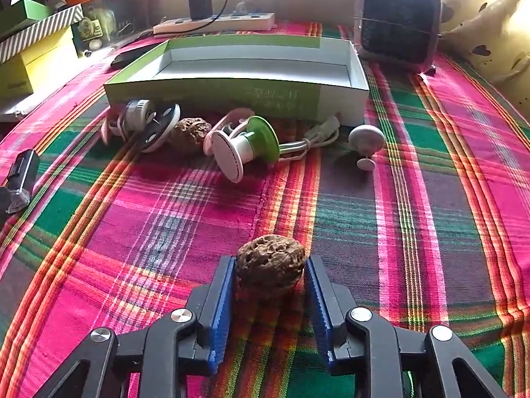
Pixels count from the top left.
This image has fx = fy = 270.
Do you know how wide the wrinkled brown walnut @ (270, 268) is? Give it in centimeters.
3 cm

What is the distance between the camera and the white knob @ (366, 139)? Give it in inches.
7 in

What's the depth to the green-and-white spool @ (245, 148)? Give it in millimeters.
159 mm

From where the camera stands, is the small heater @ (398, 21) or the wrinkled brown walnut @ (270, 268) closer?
the wrinkled brown walnut

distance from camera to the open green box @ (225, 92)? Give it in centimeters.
21 cm

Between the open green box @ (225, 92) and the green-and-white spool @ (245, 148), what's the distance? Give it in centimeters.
7 cm

